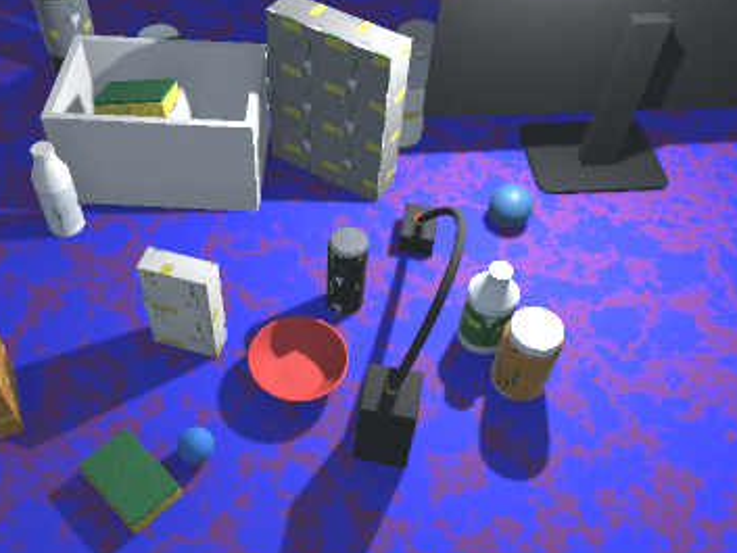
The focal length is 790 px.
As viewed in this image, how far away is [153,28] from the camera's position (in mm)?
1507

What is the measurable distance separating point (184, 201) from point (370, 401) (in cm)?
50.5

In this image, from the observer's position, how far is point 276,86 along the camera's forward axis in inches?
47.39

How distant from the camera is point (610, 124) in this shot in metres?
1.268

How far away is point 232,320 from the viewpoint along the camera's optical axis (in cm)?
110.1

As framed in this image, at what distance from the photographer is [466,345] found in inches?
43.08

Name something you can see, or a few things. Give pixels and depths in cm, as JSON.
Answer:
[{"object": "sponge", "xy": [130, 481], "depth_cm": 91.1}, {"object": "ball", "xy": [510, 205], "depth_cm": 119.9}]

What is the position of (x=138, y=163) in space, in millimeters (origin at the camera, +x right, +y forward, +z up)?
(-341, 1158, 167)

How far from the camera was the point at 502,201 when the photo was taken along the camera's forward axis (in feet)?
3.951

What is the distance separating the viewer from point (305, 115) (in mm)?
1213

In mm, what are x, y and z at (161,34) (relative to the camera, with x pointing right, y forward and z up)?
(-399, 1509, 468)

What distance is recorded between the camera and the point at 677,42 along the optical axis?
3.915 feet

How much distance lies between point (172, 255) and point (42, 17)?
0.641 m

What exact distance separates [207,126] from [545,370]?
0.564m

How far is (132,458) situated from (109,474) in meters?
0.032
